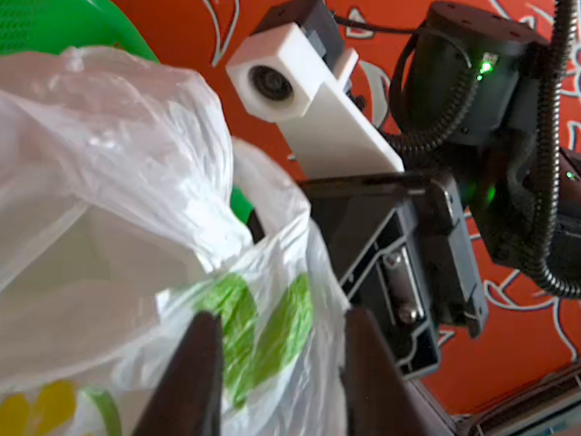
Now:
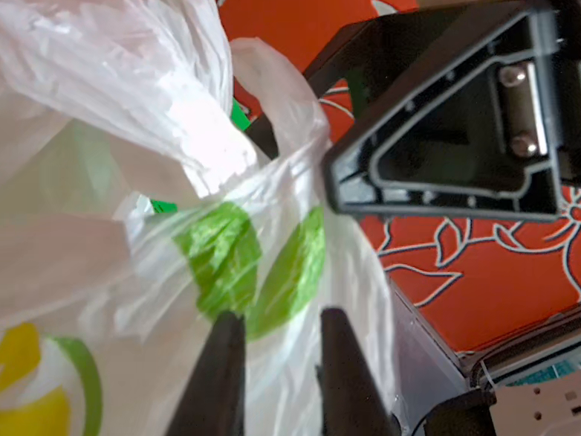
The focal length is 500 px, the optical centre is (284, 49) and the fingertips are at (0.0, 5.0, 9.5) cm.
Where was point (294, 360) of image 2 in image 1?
[285, 403]
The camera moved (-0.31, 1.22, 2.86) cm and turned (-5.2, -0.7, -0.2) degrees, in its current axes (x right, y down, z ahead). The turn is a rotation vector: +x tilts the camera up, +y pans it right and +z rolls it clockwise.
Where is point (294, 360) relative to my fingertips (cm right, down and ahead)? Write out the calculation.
Same point in image 1: (285, 403)
Lens distortion: small, but non-square pixels can throw off triangulation
Estimated depth ≈ 13.9 cm
Right of the camera ≈ 0.3 cm
Down from the camera ≈ 8.1 cm
Offset = (right, down, depth) − fingertips = (0.3, 8.1, 13.9) − (0.0, 5.0, 9.5) = (0.3, 3.1, 4.4) cm
If I closed now, would that point be between the fingertips? no
